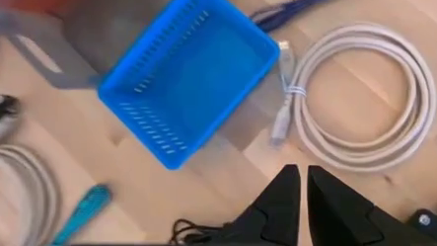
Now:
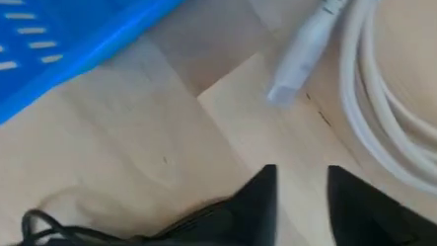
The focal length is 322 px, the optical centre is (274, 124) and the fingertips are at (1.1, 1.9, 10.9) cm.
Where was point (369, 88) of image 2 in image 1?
[311, 131]
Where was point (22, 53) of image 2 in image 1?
[175, 146]
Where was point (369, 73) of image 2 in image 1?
[308, 124]
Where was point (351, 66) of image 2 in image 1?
[300, 123]
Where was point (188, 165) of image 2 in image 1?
[243, 185]
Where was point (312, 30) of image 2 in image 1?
[281, 112]
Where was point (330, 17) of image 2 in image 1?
[287, 106]
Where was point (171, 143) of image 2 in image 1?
[234, 176]
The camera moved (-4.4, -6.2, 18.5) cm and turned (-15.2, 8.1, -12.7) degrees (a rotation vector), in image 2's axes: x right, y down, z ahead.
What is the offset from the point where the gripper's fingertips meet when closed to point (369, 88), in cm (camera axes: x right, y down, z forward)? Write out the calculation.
Same point in image 1: (311, 131)
Lens distortion: small
With the camera's turn undone = (311, 131) rotated by (15.2, -8.1, 12.7) degrees = (273, 48)
Shift in x = 273 − 369 = -96 px
Pixels from centre = 273 − 274 = -1 px
Depth = (focal length × move right − pixels from centre × move ahead) / shift = (322 × (-4.4) − (-1) × 18.5) / (-96) = (-1416.8 − (-18.5)) / (-96) = -1398.3 / (-96) = 14.6 cm
Right of the camera = (x − centre x) × depth / focal length = (369 − 274) × 14.6 / 322 = 4.3 cm
Down from the camera = (y − centre y) × depth / focal length = (88 − 124) × 14.6 / 322 = -1.6 cm
From the fingertips = (right, down, depth) − fingertips = (4.3, -1.6, 14.6) − (1.1, 1.9, 10.9) = (3.2, -3.5, 3.7) cm
Would the fingertips close on that exact spot? no
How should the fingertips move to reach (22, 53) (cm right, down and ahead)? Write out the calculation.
Same point in image 1: (175, 146)
Lens distortion: small
With the camera's turn undone = (175, 146) rotated by (15.2, -8.1, 12.7) degrees = (126, 29)
Shift in x = 126 − 22 = 104 px
Pixels from centre = 126 − 274 = -148 px
Depth = (focal length × move right − pixels from centre × move ahead) / shift = (322 × (-4.4) − (-148) × 18.5) / 104 = (-1416.8 − (-2738)) / 104 = 1321.2 / 104 = 12.7 cm
Right of the camera ≈ -10.1 cm
Down from the camera ≈ -2.8 cm
From the fingertips = (right, down, depth) − fingertips = (-10.1, -2.8, 12.7) − (1.1, 1.9, 10.9) = (-11.2, -4.7, 1.8) cm
Would the fingertips close on that exact spot? no
